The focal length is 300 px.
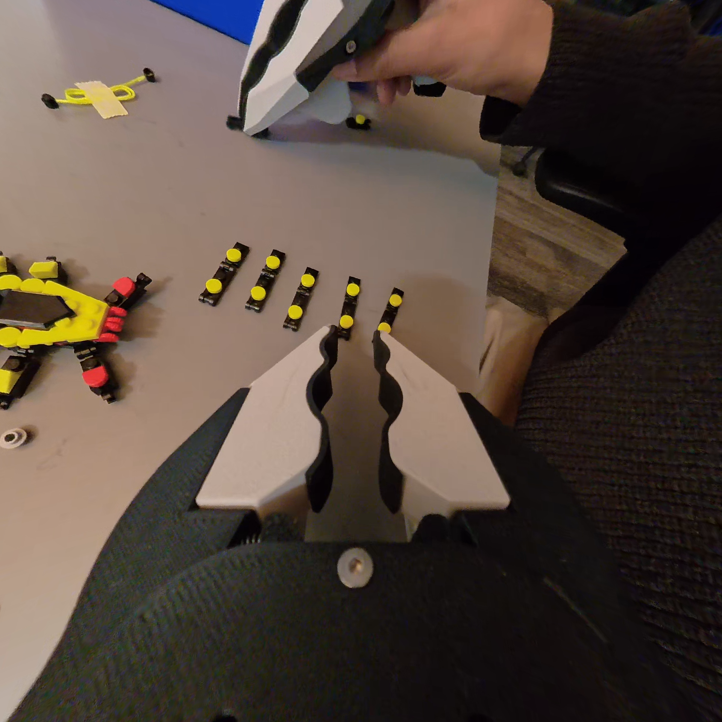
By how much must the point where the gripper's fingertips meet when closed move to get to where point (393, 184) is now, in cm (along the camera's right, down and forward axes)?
(2.7, -13.3, 10.0)

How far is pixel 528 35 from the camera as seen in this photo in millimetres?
182

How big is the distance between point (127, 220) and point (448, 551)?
22.4 cm

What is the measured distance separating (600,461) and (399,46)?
25.7cm

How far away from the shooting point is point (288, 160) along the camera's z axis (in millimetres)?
229

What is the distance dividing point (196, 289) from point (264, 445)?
0.132m

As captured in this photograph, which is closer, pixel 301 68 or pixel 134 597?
pixel 134 597

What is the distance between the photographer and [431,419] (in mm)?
84

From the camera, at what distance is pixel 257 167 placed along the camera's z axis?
218mm

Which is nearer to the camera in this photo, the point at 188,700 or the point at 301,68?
the point at 188,700

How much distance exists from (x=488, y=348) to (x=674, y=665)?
20.8 cm

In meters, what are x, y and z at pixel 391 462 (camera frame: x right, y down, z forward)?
(0.007, 0.025, 0.074)

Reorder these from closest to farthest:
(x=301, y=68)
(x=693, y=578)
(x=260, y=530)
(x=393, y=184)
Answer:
1. (x=260, y=530)
2. (x=693, y=578)
3. (x=301, y=68)
4. (x=393, y=184)

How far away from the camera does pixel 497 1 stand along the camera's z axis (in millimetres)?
171

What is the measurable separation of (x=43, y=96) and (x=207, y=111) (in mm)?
92

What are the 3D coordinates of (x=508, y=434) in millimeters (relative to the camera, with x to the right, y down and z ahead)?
(39, 19, 80)

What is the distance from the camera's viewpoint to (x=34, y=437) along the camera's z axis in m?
0.126

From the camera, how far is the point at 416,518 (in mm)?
74

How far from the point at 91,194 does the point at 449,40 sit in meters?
0.226

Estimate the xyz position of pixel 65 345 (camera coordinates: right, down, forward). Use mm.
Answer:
(-134, -7, 137)

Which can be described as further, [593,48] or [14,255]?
[593,48]

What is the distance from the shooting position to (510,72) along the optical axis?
193mm

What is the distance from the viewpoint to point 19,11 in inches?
8.26

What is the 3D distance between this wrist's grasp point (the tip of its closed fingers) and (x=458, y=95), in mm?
361

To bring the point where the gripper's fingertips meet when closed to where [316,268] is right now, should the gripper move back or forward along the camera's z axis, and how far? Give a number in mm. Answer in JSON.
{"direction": "forward", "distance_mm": 46}

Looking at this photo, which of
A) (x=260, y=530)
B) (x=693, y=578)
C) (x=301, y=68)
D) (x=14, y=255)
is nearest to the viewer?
(x=260, y=530)

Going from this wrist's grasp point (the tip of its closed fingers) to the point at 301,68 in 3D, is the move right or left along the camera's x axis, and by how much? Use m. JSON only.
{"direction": "left", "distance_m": 0.034}
